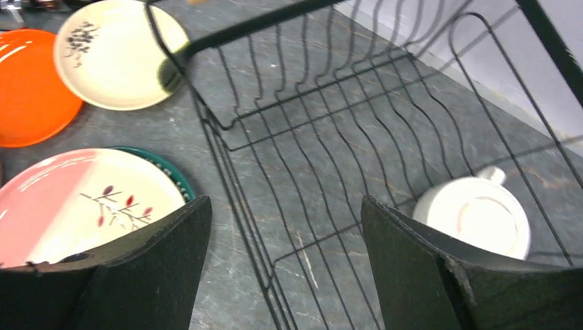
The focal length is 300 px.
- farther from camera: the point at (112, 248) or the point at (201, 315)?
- the point at (201, 315)
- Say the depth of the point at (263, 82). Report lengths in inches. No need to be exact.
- 16 in
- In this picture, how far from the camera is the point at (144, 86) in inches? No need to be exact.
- 15 in
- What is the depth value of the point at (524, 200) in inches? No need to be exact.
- 15 in
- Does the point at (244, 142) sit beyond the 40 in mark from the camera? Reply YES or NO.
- NO
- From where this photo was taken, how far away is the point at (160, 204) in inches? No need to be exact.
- 13 in
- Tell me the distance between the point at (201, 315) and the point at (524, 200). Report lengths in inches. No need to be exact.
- 17 in
